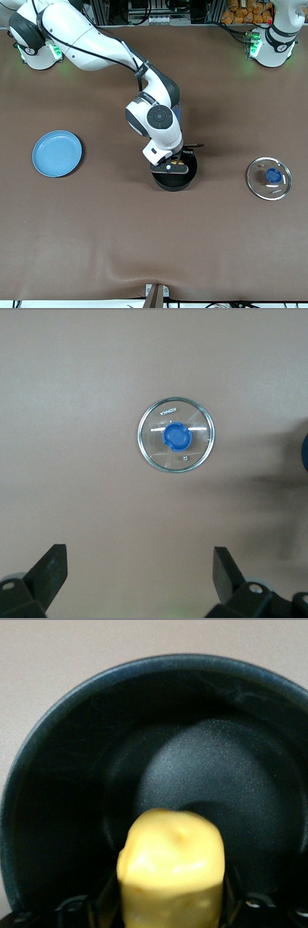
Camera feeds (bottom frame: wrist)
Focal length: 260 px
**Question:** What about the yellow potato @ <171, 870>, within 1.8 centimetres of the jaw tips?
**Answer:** No.

